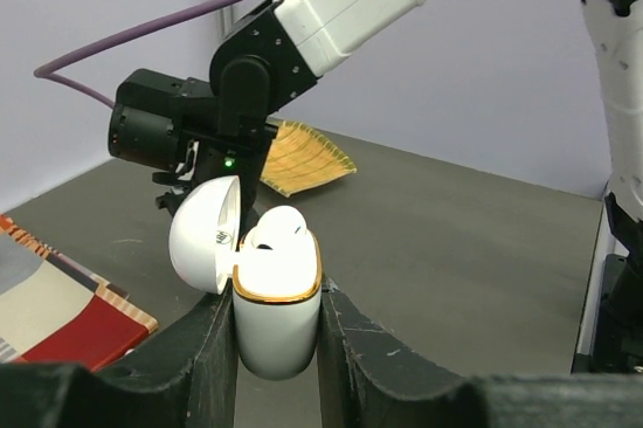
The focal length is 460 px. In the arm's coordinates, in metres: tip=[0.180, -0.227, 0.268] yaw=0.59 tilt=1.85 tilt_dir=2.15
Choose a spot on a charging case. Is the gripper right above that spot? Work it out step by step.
Charging case: at (276, 338)
Where the gripper would land: (277, 286)
Error right in the image ≈ 0.000 m
Error up in the image ≈ -0.037 m
Image right, in the arm's axes = (cos(yaw), sin(yaw)) = (cos(0.59), sin(0.59)) = (0.831, 0.556)
Image up, in the arm's axes = (-sin(yaw), cos(yaw)) = (-0.556, 0.831)
Move = error right × image right + error up × image up = 0.000 × (0.831, 0.556) + (-0.037) × (-0.556, 0.831) = (0.021, -0.031) m
Target = tip + move = (0.180, -0.227) + (0.021, -0.031) = (0.201, -0.258) m
Distance to move = √(0.021² + (-0.031)²) = 0.037 m
Lined up (within 0.02 m)? 0.037 ≥ 0.02, so no
